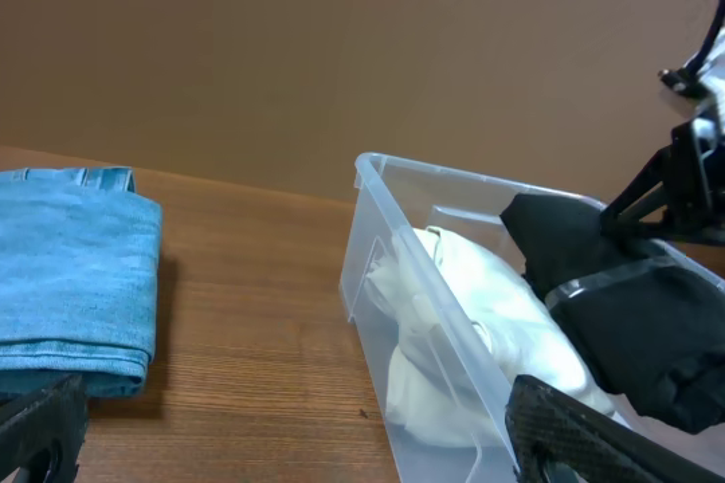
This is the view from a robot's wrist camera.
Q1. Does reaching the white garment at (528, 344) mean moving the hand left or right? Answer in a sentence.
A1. The white garment at (528, 344) is positioned to the gripper's right.

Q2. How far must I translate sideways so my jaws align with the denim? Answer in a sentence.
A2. Measured sideways from the fingers, the position of the denim is 184 millimetres to the left.

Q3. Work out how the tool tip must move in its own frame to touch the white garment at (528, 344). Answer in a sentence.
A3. Measured from the fingertips in gripper coordinates, the white garment at (528, 344) lies 148 millimetres to the right, 111 millimetres down and 153 millimetres forward.

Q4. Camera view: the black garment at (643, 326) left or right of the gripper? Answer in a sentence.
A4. The black garment at (643, 326) is positioned to the gripper's right.

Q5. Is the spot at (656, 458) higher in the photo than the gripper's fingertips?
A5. No.

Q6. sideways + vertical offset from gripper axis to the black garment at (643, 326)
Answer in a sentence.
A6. In the gripper's own frame, pointing the fingers straight at the black garment at (643, 326) calls for a shift of 232 millimetres to the right and 107 millimetres down.

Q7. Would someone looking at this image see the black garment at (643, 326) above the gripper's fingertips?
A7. Yes.

